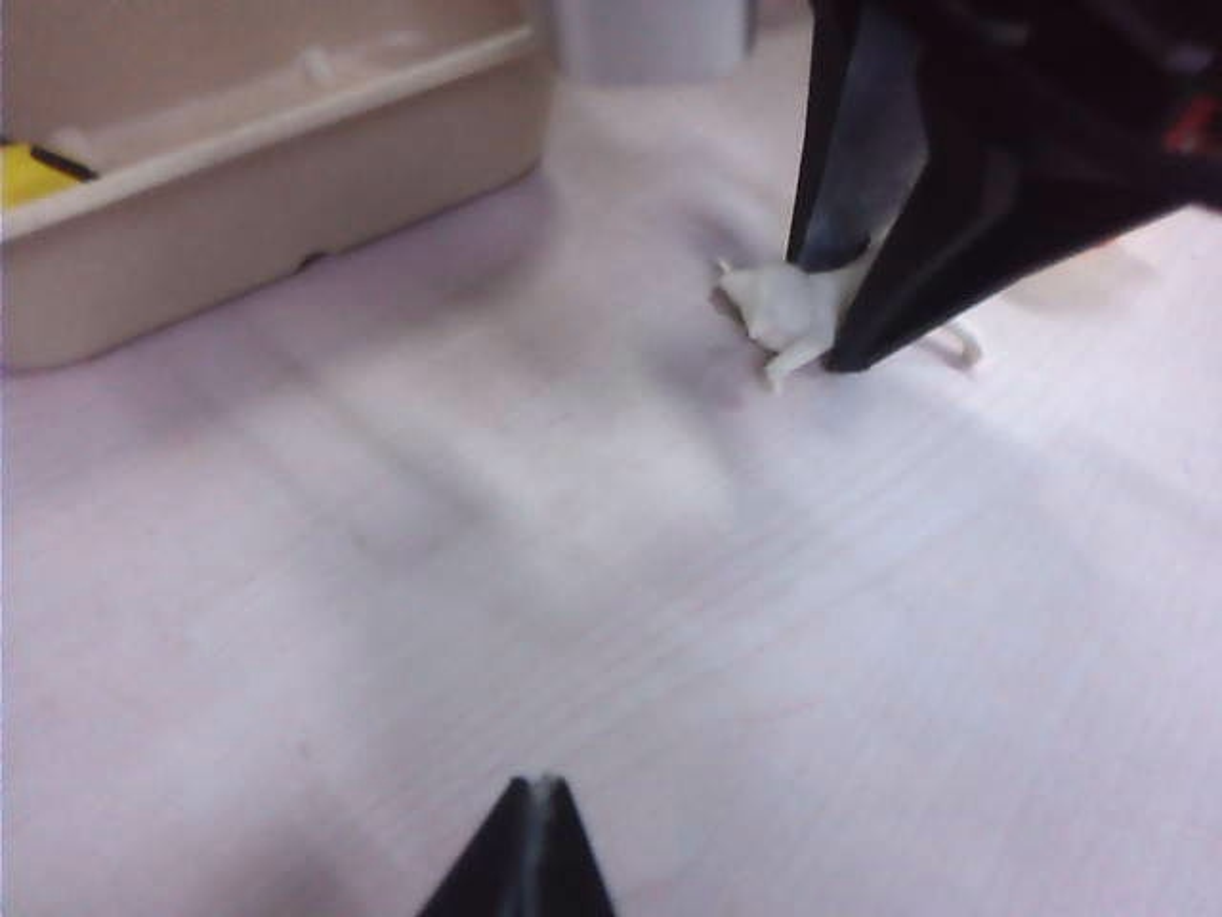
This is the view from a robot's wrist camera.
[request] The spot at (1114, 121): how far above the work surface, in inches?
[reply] About 3 inches.
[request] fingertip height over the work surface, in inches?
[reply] About 2 inches.
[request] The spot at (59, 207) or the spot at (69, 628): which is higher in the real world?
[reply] The spot at (59, 207).
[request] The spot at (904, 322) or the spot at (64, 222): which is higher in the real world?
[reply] The spot at (64, 222).
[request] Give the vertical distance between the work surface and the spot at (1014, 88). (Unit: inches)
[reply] About 3 inches.
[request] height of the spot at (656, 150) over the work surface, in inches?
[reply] About 0 inches.
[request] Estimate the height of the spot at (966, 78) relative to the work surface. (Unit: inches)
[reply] About 3 inches.
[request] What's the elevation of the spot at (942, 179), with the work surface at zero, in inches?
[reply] About 2 inches.
